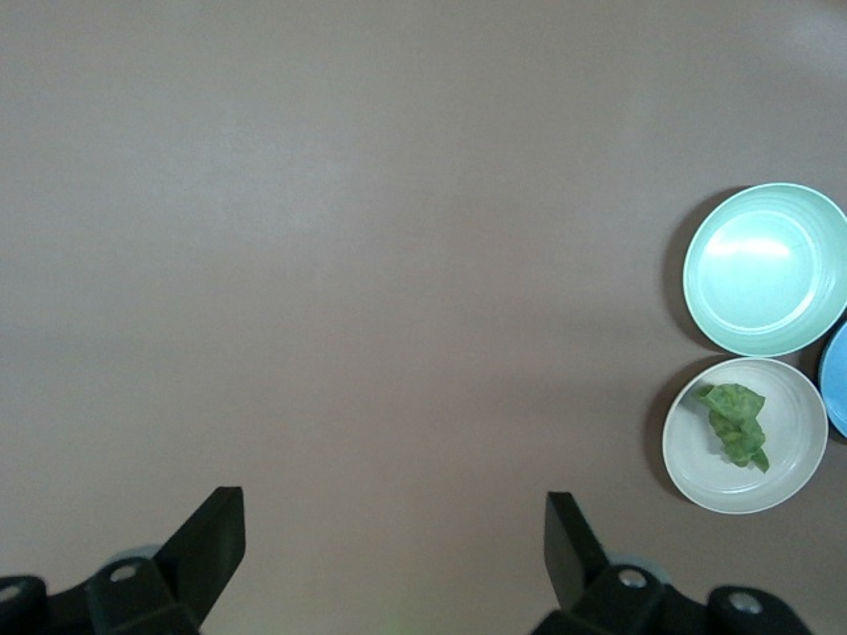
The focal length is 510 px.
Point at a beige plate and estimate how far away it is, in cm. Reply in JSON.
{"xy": [784, 480], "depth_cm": 62.7}
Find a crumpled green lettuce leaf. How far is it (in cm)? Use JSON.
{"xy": [735, 423], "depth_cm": 60.0}
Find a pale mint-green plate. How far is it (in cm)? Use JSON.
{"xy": [768, 265], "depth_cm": 59.6}
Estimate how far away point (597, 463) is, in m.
0.640
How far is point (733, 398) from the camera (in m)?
0.597
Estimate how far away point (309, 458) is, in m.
0.639
